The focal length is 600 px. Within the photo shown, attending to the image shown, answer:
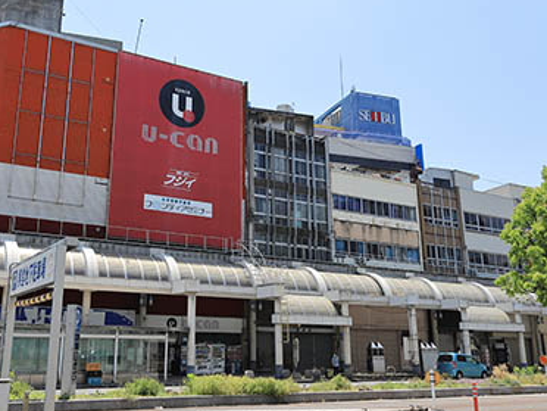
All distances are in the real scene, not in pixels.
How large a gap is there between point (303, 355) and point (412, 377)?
27.5 ft

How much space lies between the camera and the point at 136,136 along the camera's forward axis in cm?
4354

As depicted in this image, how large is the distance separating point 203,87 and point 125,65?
664 centimetres

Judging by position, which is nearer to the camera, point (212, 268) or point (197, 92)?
point (212, 268)

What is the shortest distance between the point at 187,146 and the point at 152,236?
7.69 meters

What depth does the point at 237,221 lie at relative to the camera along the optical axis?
46730 mm

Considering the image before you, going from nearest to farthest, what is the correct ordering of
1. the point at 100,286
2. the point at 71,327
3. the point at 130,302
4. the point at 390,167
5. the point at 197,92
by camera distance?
the point at 71,327, the point at 100,286, the point at 130,302, the point at 197,92, the point at 390,167

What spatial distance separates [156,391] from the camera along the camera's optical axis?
21238 millimetres

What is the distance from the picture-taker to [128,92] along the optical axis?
144ft

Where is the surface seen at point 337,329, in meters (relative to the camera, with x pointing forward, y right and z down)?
(44.25, 4.52, 8.81)

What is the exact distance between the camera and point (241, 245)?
150 feet

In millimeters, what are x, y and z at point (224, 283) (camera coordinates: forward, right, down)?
(37713, -3097, 4840)

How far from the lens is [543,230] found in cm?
3453

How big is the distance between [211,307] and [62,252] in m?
30.3

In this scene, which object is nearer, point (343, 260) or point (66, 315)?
point (66, 315)

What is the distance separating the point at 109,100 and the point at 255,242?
15815 millimetres

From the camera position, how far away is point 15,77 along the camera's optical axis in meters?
39.8

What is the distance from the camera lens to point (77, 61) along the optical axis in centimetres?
4245

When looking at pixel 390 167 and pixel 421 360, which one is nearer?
pixel 421 360

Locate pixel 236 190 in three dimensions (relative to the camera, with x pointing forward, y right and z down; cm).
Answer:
(4718, -297, -116)

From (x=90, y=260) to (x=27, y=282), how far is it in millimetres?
19738

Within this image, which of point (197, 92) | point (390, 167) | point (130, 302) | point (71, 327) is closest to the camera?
point (71, 327)

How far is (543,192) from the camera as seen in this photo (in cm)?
3594
